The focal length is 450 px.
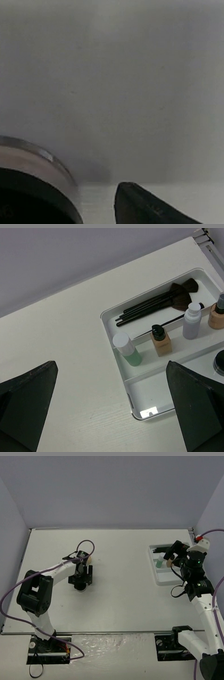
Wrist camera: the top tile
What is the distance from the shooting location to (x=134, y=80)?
14.0 cm

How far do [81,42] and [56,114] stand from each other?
2.5 cm

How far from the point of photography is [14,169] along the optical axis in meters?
0.13

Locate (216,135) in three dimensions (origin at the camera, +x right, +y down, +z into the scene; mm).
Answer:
(34, 8, 155)

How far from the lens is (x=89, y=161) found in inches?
5.98

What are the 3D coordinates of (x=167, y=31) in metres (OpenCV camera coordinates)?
(0.015, -0.023, 0.134)

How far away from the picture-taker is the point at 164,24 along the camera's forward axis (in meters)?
0.13

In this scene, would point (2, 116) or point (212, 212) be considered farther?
point (212, 212)

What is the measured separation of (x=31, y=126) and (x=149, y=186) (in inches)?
1.91

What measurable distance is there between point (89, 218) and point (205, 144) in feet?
0.16

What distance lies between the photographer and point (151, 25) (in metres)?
0.13

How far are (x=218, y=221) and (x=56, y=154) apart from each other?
6.8cm

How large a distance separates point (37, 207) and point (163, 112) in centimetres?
5.1

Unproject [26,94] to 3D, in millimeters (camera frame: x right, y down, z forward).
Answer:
(-26, -5, 136)

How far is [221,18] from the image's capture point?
0.444ft

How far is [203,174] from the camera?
0.16 metres

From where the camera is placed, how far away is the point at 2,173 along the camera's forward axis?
124 millimetres

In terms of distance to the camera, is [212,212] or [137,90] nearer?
[137,90]

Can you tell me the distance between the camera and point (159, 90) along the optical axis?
0.14m

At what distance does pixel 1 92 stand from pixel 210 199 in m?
0.09
